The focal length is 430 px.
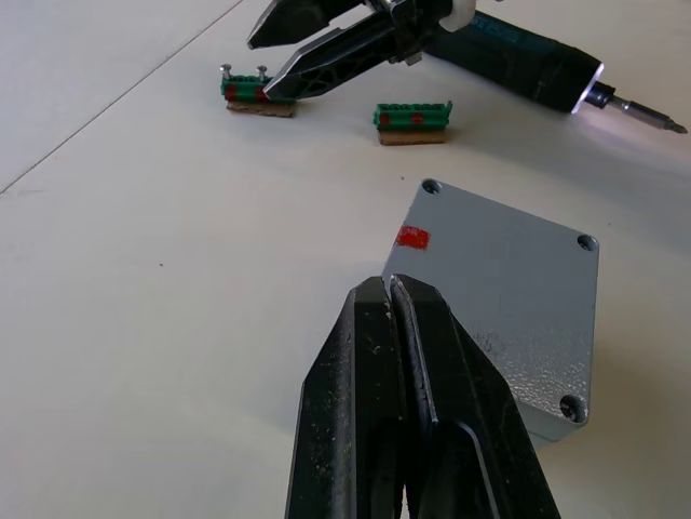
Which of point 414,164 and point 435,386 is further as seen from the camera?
point 414,164

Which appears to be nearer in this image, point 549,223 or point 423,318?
point 423,318

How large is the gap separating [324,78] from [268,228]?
95 mm

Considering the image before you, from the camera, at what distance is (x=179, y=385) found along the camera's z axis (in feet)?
0.559

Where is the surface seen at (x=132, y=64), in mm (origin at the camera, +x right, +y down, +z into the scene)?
(-146, -132, 287)

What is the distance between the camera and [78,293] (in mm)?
189

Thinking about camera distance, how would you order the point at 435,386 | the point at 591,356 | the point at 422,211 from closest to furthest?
the point at 435,386
the point at 591,356
the point at 422,211

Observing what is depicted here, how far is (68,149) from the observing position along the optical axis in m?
0.239

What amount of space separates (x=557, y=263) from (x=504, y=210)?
2.8cm

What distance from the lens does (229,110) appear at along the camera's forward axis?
0.881 ft

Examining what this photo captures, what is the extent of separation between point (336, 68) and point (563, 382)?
7.61 inches

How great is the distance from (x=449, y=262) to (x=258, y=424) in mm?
96

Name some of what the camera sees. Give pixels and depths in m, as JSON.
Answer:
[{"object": "electric screwdriver", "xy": [530, 66], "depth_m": 0.283}, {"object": "lid", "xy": [507, 292], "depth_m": 0.144}]

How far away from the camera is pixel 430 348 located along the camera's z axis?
0.067 m

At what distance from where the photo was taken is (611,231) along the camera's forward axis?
0.242 m

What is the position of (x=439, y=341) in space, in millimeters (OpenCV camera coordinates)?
(15, 13, 68)

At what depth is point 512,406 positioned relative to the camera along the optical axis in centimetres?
6.2

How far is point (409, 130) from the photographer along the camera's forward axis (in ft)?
0.869
